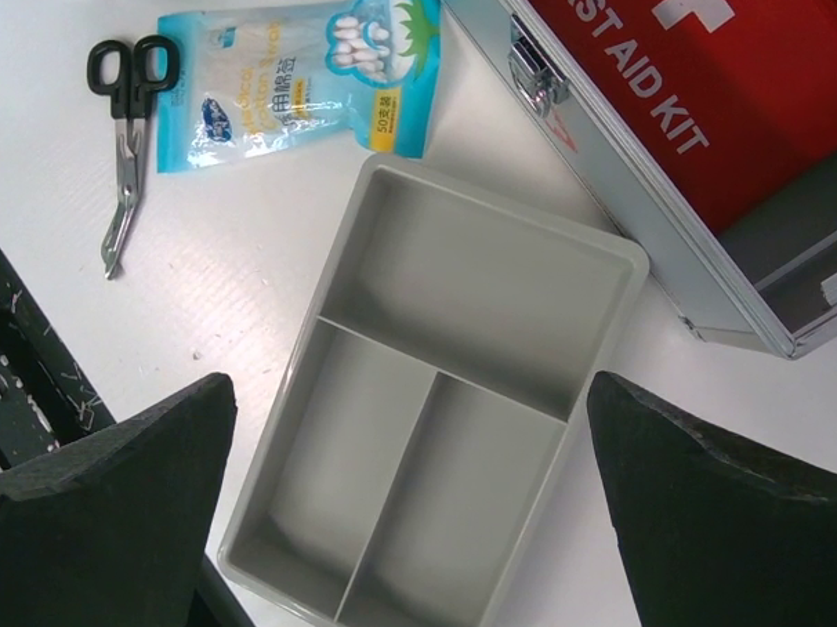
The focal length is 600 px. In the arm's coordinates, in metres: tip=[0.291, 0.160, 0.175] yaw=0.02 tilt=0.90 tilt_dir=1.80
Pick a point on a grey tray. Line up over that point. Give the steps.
Grey tray: pixel (475, 296)
Spot straight below the gripper: (489, 344)
Offset right in the image: about -0.007 m
Offset up in the image: about 0.025 m
Image right, in the arm's axes = (cos(yaw), sin(yaw)) = (cos(0.02), sin(0.02)) = (1.000, 0.020)
Image up, in the arm's axes = (-sin(yaw), cos(yaw)) = (-0.020, 1.000)
Move = offset right * image right + offset up * image up = -0.007 * (1.000, 0.020) + 0.025 * (-0.020, 1.000) = (-0.007, 0.025) m
New position = tip + move = (0.291, 0.160) + (-0.007, 0.025) = (0.284, 0.185) m
Distance to move = sqrt((-0.007)^2 + 0.025^2) = 0.026 m
Already lined up (within 0.02 m)? 0.026 >= 0.02, so no
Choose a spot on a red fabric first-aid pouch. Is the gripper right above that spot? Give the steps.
Red fabric first-aid pouch: pixel (747, 73)
Spot straight below the gripper: (489, 344)
Offset right in the image: about 0.113 m
Offset up in the image: about 0.119 m
Image right, in the arm's axes = (cos(yaw), sin(yaw)) = (cos(0.02), sin(0.02)) = (1.000, 0.020)
Image up, in the arm's axes = (-sin(yaw), cos(yaw)) = (-0.020, 1.000)
Move = offset right * image right + offset up * image up = 0.113 * (1.000, 0.020) + 0.119 * (-0.020, 1.000) = (0.111, 0.121) m
New position = tip + move = (0.291, 0.160) + (0.111, 0.121) = (0.402, 0.281) m
Distance to move = sqrt(0.111^2 + 0.121^2) = 0.164 m
Lined up (within 0.02 m)? 0.164 >= 0.02, so no
